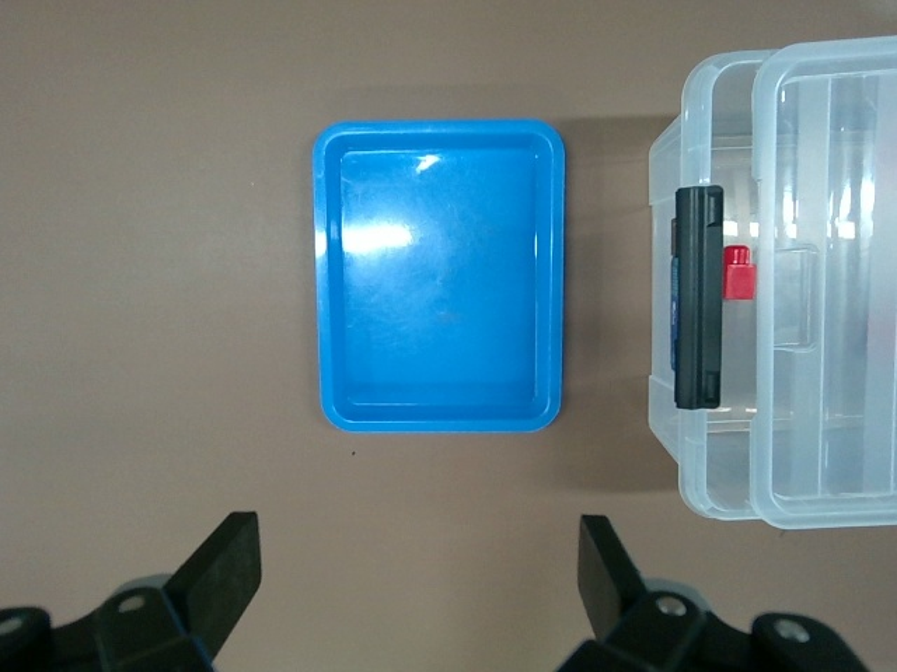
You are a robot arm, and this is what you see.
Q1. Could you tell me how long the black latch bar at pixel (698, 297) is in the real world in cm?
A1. 17.6 cm end to end.

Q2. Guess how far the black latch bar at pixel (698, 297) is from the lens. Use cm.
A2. The camera is 42.5 cm from the black latch bar at pixel (698, 297).

